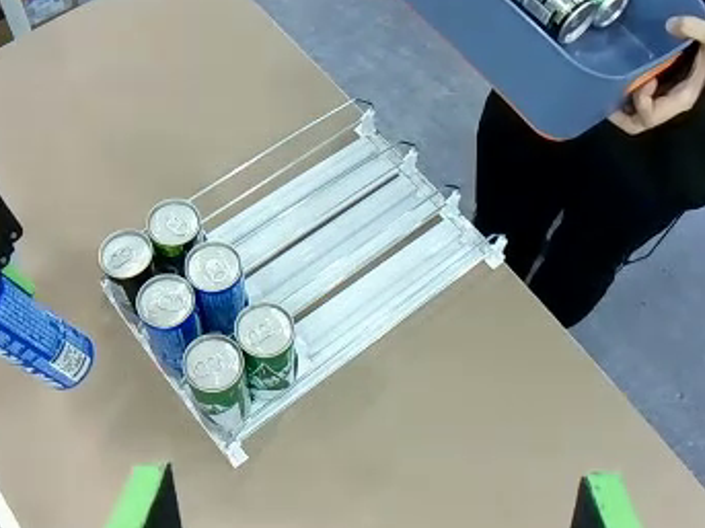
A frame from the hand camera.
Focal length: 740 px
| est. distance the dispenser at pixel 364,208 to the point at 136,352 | 11.9 inches |
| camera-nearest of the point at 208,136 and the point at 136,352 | the point at 136,352 |
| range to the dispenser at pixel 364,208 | 33.5 inches |
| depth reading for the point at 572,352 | 31.0 inches |
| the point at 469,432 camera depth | 29.1 inches |
